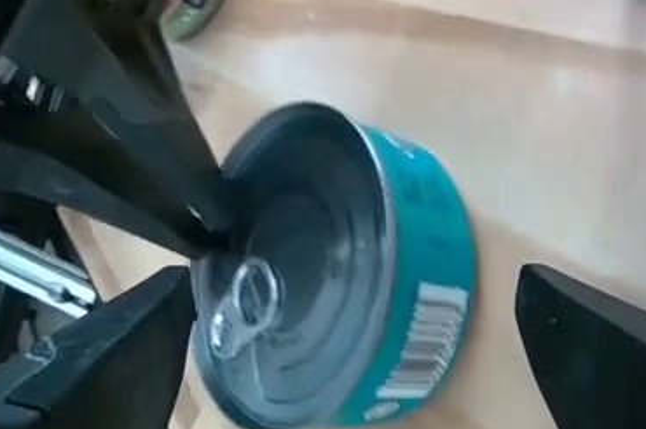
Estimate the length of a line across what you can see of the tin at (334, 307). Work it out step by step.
Physical span ≈ 7.5 cm
Edge pixels: (334, 110), (334, 428)
Span in the image = 428 − 110 = 318 px
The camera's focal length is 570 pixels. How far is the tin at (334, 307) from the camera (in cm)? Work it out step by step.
Distance from the camera = focal length × physical span / span in the image = 570 × 7.5 / 318 = 13.4 cm
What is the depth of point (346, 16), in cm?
19.8
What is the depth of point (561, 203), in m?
0.128
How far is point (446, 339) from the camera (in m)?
0.133
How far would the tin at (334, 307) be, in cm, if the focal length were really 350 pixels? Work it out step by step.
Distance from the camera = focal length × physical span / span in the image = 350 × 7.5 / 318 = 8.3 cm
